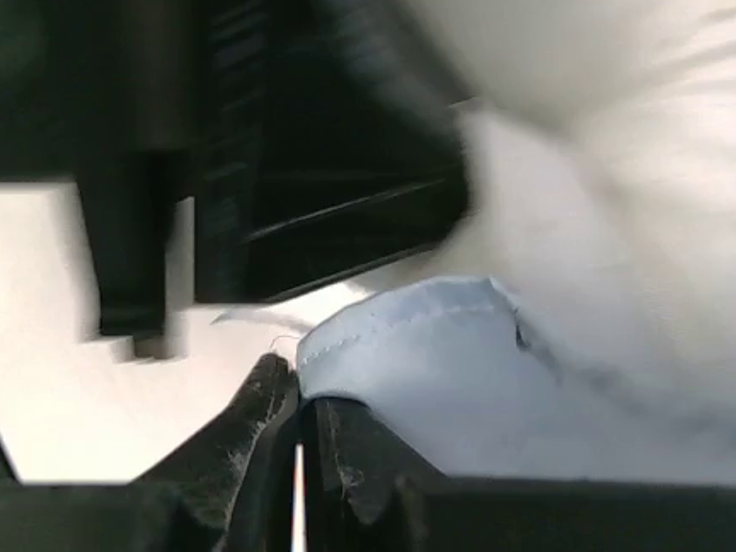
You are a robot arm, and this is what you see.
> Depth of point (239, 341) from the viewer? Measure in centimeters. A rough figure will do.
Roughly 34cm from the viewpoint.
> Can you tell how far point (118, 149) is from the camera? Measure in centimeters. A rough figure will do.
Its depth is about 10cm.
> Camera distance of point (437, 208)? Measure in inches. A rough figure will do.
I'd say 6in.
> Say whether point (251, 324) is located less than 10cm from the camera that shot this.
No.
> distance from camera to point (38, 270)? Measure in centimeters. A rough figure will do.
Its depth is about 36cm.
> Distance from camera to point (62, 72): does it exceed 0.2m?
No.
